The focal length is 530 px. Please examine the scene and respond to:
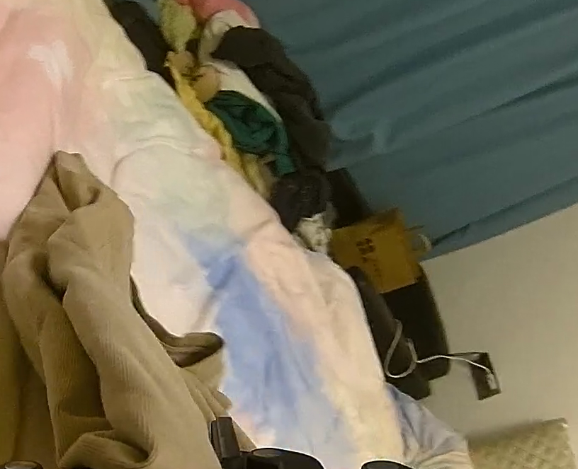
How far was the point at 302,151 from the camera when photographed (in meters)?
1.488

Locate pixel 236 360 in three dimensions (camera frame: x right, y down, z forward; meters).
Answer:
(-0.058, 0.141, 0.580)

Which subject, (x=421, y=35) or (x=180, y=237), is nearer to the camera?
(x=180, y=237)

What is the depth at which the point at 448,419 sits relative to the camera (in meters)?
1.863

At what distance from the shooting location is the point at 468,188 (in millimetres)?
2165

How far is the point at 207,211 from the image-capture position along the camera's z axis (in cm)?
66.1

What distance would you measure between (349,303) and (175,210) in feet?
1.584

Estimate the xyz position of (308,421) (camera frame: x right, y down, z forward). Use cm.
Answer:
(3.1, 25.4, 69.5)

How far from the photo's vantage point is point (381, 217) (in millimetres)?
2083

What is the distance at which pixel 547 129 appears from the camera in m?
1.974

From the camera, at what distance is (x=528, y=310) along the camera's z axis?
199.9cm

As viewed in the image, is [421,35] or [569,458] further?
[421,35]

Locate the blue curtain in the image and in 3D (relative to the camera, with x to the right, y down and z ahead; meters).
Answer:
(515,0), at (0.821, -0.837, 1.618)

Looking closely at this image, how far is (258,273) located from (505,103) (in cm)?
157.2

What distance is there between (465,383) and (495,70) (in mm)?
1180

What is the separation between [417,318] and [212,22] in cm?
128.9

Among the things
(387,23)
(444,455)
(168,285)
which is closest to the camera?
(168,285)

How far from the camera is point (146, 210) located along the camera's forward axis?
53.7 cm

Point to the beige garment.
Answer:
[97,305]
